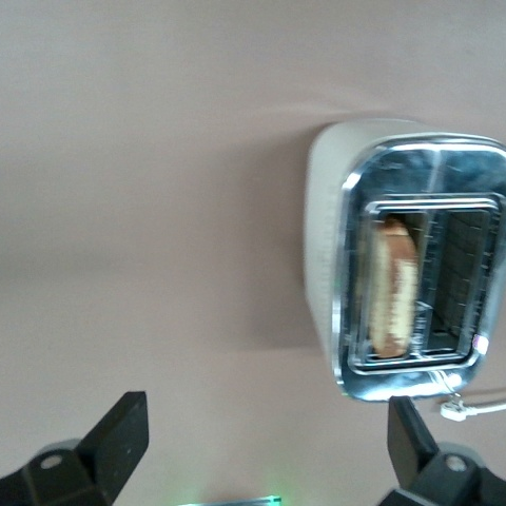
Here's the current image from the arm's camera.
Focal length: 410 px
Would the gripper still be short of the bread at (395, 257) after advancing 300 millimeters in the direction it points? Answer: No
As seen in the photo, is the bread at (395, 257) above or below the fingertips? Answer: Above
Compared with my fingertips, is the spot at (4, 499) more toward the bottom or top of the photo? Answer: Bottom
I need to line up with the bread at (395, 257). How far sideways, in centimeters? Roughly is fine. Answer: Right by 8 centimeters
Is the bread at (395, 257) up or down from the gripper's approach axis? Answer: Up
